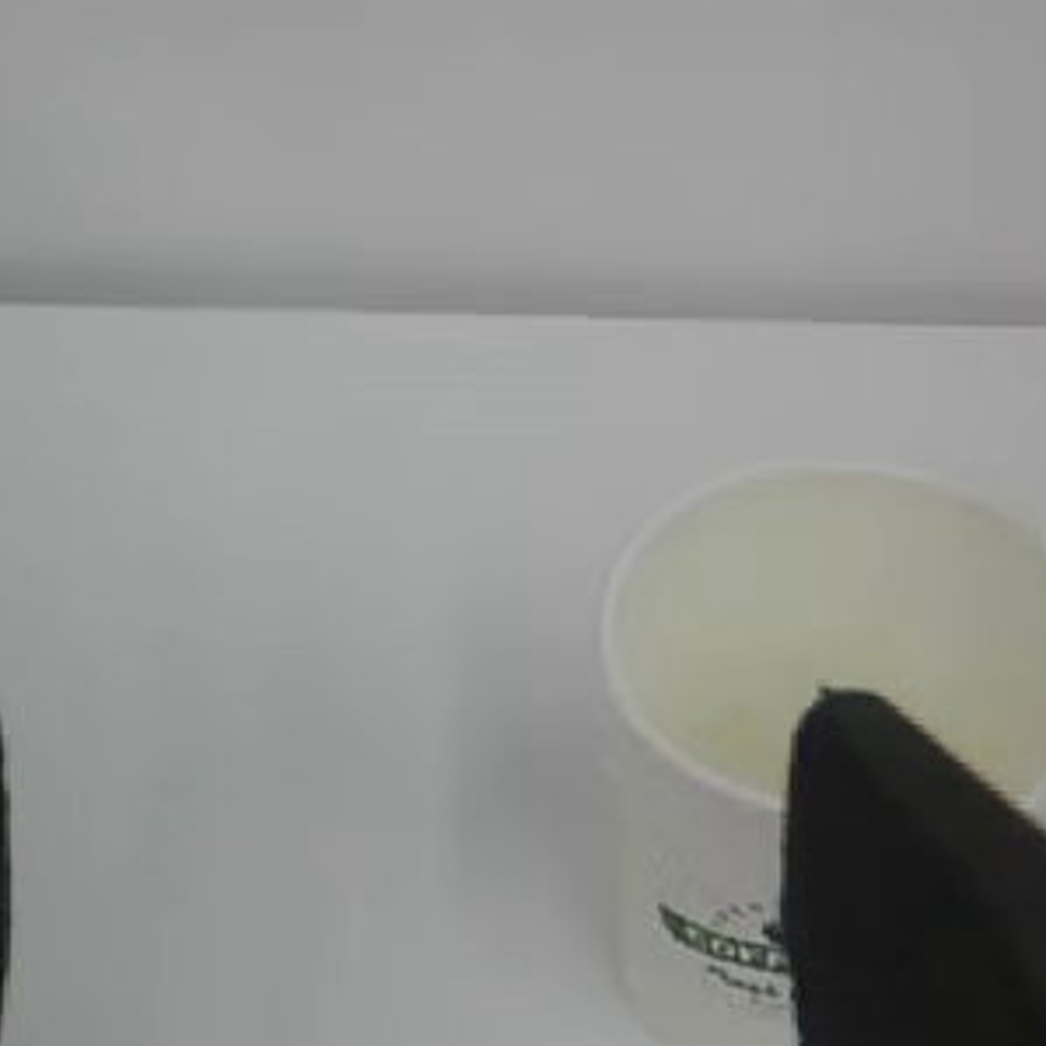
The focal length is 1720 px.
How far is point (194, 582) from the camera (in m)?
0.466
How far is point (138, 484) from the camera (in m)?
0.494
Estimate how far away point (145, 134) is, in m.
0.543
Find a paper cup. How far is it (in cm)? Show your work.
Pixel: (788, 585)
Edge pixels: (619, 913), (986, 504)
Size in pixels = sqrt((986 - 619)^2 + (913 - 504)^2) = 550 px
Actual size: about 10.8 cm
Depth = focal length * actual size / size in pixels = 1720 * 10.8 / 550 = 33.8 cm
